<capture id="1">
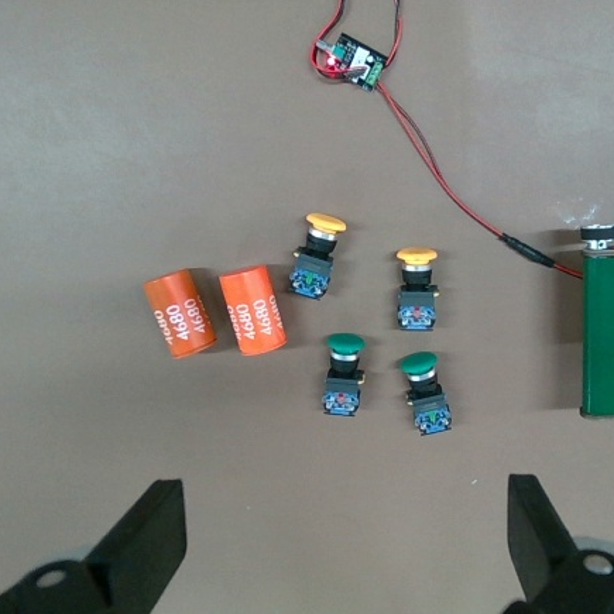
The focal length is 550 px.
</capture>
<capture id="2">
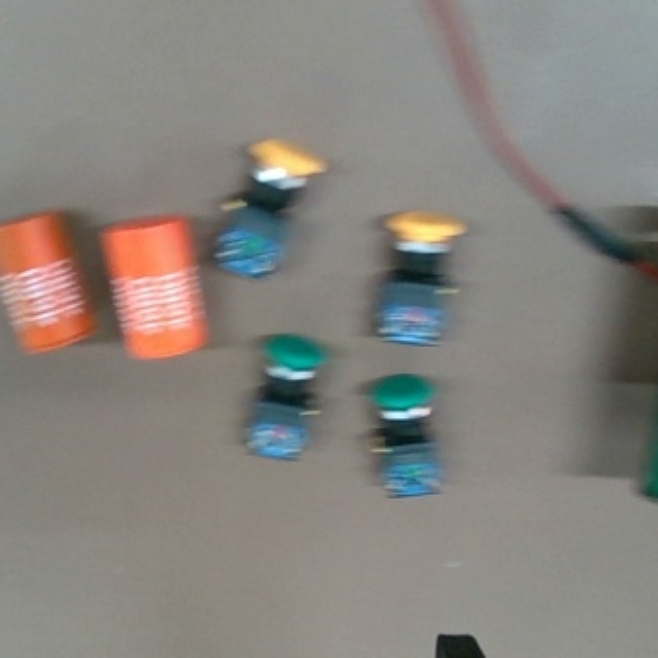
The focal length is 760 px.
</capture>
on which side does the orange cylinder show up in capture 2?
left

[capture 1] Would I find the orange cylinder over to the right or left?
left

